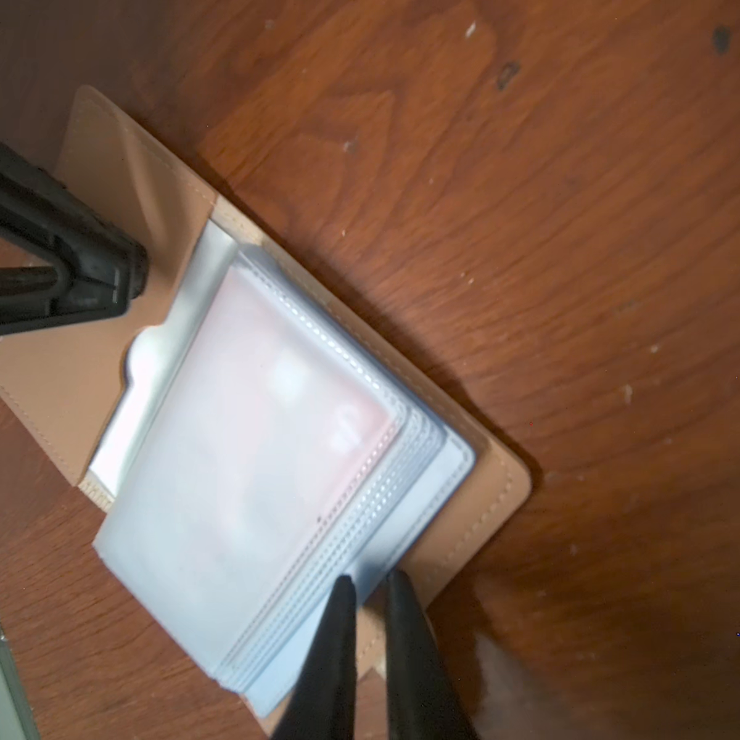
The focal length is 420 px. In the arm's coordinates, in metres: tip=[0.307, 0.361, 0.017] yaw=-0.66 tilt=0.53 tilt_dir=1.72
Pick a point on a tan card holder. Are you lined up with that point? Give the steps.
Tan card holder: at (55, 371)
Going straight down, the gripper lands at: (382, 603)
Offset right in the picture ≈ -0.120 m
Offset up in the picture ≈ 0.044 m
Picture right, in the arm's axes = (cos(yaw), sin(yaw)) = (cos(-0.66), sin(-0.66)) = (0.790, -0.613)
Picture up, in the arm's axes = (-sin(yaw), cos(yaw)) = (0.613, 0.790)
Move = offset right × picture right + offset up × picture up = -0.120 × (0.790, -0.613) + 0.044 × (0.613, 0.790) = (-0.068, 0.108) m
New position = tip + move = (0.307, 0.361) + (-0.068, 0.108) = (0.239, 0.469) m
Length of the move = √((-0.068)² + 0.108²) = 0.128 m
Lined up (within 0.02 m)? 0.128 ≥ 0.02, so no
